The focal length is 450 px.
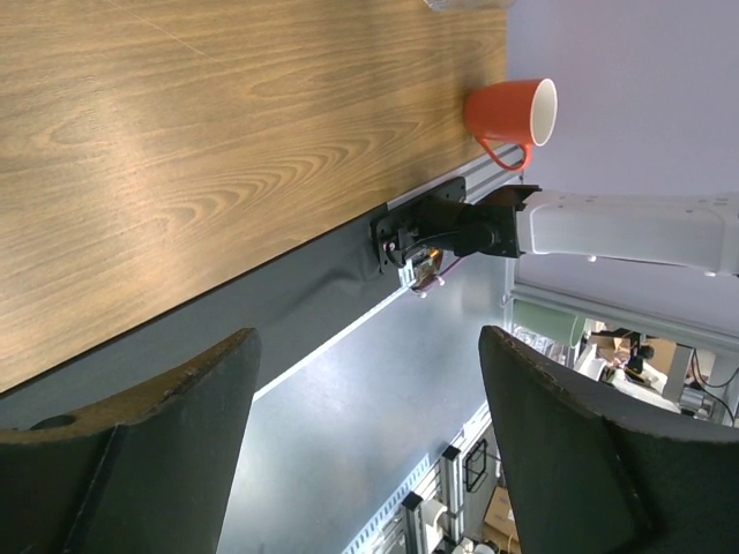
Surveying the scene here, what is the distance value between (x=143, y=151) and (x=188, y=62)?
7.4 cm

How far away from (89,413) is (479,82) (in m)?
0.670

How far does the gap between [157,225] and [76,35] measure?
129mm

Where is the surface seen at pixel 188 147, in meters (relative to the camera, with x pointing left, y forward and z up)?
(0.138, 0.342, 0.099)

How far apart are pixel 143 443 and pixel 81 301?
285mm

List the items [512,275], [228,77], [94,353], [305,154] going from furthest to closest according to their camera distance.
[512,275]
[305,154]
[228,77]
[94,353]

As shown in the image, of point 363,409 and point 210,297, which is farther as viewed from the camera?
point 363,409

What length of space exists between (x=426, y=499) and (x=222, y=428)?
2.589ft

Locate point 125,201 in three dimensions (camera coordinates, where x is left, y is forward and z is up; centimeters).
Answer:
(17.3, 31.7, 5.3)

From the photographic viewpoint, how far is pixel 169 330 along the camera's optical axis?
36.2cm

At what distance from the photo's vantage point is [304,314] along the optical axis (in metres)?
0.473

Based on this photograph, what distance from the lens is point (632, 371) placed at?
1.365 metres

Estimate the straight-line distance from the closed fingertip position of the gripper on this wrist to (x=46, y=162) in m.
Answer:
0.252

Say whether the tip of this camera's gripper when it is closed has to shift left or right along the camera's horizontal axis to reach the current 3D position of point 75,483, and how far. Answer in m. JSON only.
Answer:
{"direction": "left", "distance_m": 0.037}

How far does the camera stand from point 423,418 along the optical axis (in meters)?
0.735

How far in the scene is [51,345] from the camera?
0.989 feet

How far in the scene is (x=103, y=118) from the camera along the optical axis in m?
0.295

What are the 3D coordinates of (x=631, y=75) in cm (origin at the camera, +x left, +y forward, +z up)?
(-37.8, 63.7, 29.0)

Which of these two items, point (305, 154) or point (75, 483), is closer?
point (75, 483)

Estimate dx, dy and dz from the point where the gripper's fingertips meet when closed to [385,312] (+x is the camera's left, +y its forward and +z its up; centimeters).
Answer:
(-2.2, 43.3, -2.8)

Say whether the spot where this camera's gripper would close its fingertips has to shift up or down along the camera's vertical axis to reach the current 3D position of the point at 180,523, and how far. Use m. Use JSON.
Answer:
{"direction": "down", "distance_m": 0.032}

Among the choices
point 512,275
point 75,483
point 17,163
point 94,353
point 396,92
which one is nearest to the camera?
point 75,483

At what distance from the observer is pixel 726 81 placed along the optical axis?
574mm

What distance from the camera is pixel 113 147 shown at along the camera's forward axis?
30.3 cm

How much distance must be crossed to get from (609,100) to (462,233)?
1.187 feet

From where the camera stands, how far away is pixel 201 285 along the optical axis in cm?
37.8

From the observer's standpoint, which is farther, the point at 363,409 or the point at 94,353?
the point at 363,409
